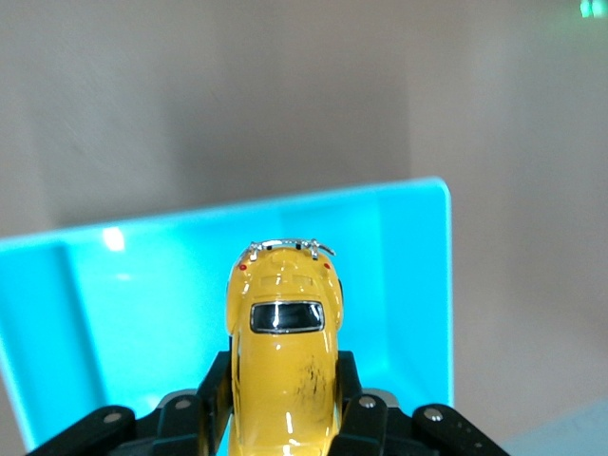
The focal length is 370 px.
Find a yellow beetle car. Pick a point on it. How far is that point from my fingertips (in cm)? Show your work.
Where the fingertips would meet: pixel (283, 371), depth: about 16.4 cm
Yellow beetle car: pixel (283, 309), depth: about 12.8 cm
Ahead = object depth - fingertip depth = 12.8 - 16.4 = -3.6 cm
Right of the fingertips: about 0.2 cm
Down from the fingertips: about -3.5 cm
Total distance = sqrt(ahead^2 + right^2 + down^2) = sqrt((-3.6)^2 + 0.2^2 + (-3.5)^2) = 5.0 cm
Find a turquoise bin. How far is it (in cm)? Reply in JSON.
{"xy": [112, 306], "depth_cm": 31.8}
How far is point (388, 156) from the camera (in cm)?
38.7
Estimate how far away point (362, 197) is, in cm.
38.1
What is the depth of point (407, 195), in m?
0.342
